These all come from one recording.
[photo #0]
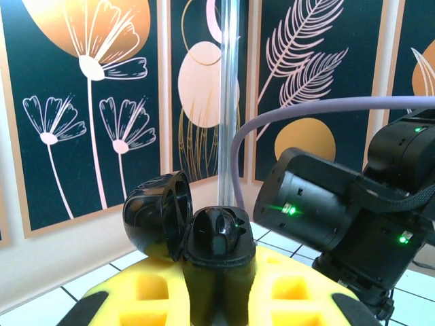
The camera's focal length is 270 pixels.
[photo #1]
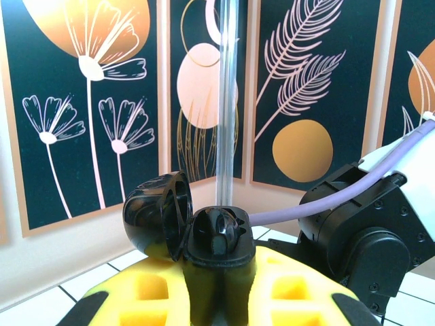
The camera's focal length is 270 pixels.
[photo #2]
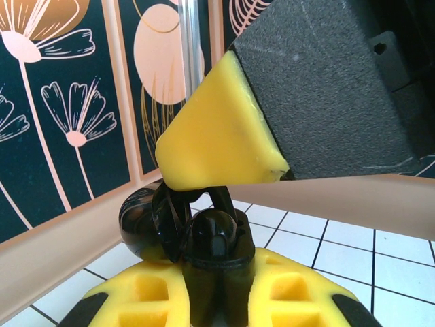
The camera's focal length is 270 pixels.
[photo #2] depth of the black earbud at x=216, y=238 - 7.5 cm
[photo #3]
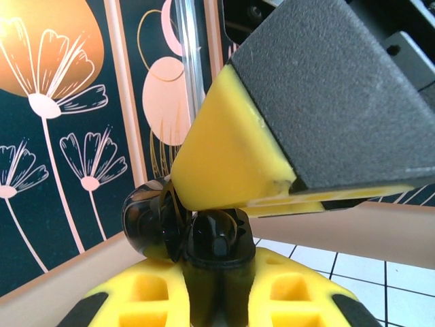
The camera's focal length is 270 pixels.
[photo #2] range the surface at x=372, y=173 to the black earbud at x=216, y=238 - 4.4 cm
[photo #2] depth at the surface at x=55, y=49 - 47.0 cm
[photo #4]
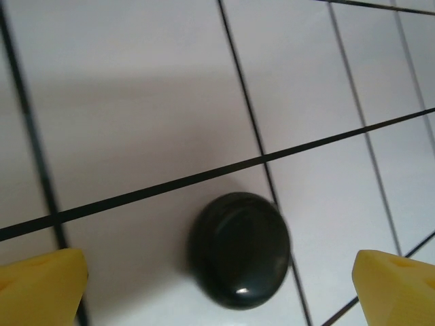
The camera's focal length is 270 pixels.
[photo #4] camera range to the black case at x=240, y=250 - 11.1 cm
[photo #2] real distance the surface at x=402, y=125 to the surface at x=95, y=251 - 62.8 cm
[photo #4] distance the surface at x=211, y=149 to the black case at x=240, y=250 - 4.9 cm
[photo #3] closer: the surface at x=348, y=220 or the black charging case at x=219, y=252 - the black charging case at x=219, y=252
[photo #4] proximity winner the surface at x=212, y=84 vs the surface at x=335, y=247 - the surface at x=212, y=84
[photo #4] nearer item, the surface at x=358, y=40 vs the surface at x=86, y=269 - the surface at x=86, y=269
